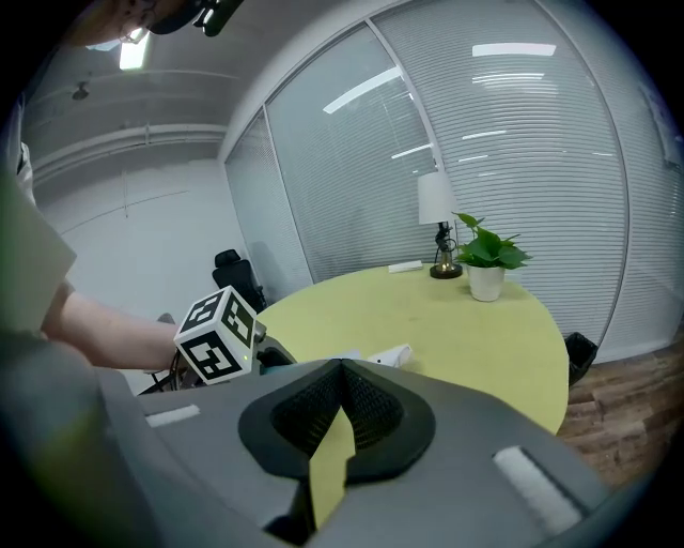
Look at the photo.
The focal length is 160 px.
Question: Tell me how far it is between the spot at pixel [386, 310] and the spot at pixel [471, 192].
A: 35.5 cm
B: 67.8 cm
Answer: B

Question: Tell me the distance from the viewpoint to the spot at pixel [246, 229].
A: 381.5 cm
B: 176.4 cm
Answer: B

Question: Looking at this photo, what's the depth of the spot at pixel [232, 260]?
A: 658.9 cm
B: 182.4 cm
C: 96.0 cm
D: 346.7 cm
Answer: B

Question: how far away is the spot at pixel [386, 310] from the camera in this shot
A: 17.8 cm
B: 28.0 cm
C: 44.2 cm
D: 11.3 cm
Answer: C

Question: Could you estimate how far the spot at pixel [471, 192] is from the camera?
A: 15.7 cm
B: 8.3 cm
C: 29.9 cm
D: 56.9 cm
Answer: D

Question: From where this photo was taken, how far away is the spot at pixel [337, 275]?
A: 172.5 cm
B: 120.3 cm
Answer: B

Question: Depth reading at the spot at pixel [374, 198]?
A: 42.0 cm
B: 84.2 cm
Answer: B

